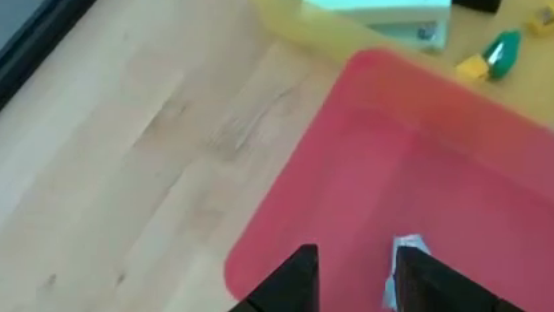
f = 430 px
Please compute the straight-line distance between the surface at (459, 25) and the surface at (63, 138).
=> 33.8 cm
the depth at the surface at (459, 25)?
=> 35.9 cm
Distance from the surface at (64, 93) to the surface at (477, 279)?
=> 35.6 cm
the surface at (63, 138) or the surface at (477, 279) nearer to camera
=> The surface at (477, 279)
